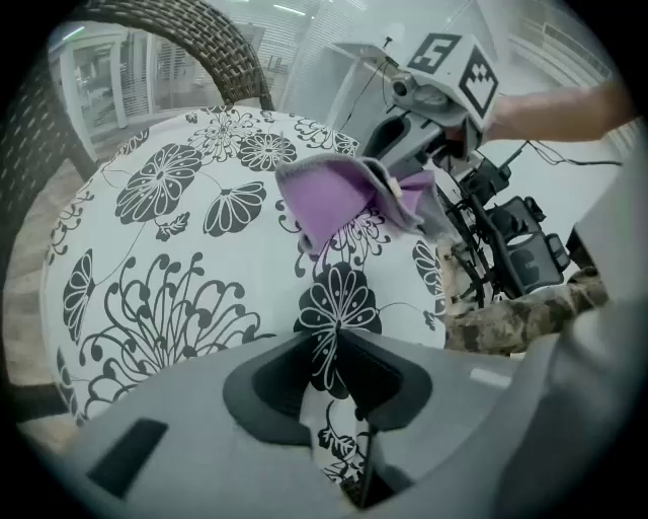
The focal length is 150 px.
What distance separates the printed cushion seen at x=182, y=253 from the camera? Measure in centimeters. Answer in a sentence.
Relative to the camera, the printed cushion seen at x=182, y=253 sits at a depth of 8.2 centimeters.
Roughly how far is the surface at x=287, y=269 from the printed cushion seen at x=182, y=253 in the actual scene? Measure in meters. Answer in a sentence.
A straight line from the surface at x=287, y=269 to the printed cushion seen at x=182, y=253 would be 0.075 meters long.
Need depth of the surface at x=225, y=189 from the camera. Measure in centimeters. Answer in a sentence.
The distance from the camera to the surface at x=225, y=189 is 11.3 centimeters.
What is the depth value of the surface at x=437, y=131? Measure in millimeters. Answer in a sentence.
The surface at x=437, y=131 lies at roughly 99 millimeters from the camera.
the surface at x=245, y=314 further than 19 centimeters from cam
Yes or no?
no
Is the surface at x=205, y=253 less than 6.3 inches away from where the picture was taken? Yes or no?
yes
